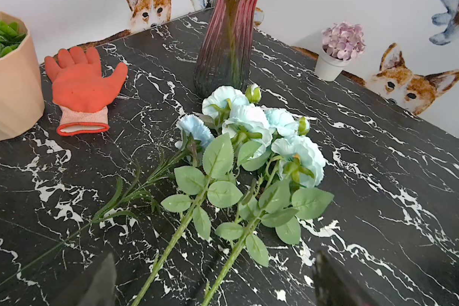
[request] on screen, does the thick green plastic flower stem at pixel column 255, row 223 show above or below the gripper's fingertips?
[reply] above
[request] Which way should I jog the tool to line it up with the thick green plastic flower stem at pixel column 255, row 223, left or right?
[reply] right
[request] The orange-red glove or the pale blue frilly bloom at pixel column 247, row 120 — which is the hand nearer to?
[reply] pale blue frilly bloom
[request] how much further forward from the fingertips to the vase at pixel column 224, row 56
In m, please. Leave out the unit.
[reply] 0.342
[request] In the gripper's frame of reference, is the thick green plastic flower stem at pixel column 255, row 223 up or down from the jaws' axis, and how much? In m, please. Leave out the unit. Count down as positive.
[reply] 0.144
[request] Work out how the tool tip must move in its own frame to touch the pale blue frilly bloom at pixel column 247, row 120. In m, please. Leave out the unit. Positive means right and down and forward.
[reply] [0.042, 0.065, 0.244]
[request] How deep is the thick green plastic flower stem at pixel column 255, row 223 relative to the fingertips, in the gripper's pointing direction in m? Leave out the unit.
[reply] 0.150
